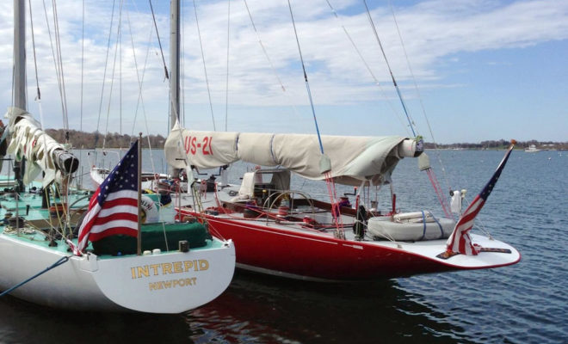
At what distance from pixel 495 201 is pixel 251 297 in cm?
2240

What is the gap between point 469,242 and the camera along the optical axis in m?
9.59

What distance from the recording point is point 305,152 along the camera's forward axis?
12156 mm

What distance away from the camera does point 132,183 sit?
24.6ft

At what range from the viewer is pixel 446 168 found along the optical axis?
256 ft

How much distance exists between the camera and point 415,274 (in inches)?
409

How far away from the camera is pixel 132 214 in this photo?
7.56 meters

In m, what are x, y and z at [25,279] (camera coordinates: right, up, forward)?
(-4.46, -1.85, 8.90)

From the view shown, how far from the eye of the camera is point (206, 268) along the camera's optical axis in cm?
805

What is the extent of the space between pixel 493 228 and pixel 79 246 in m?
17.8

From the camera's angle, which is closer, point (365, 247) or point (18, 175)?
point (365, 247)

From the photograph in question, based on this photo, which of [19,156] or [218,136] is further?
[218,136]

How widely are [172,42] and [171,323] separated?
33.5 feet

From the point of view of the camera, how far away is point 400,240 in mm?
10531

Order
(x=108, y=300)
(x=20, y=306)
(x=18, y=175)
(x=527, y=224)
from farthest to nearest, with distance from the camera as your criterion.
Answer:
(x=527, y=224) → (x=18, y=175) → (x=20, y=306) → (x=108, y=300)

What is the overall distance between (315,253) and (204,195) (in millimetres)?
5517

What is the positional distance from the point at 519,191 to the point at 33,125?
112ft

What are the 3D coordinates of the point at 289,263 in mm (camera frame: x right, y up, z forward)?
(129, -2114, 11891)

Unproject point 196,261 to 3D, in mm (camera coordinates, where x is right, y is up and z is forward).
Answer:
(-1354, -1394, 7992)

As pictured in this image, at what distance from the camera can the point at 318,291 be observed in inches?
466

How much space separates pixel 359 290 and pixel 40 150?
290 inches

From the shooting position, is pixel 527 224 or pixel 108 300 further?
pixel 527 224

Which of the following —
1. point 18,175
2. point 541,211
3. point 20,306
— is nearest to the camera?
point 20,306
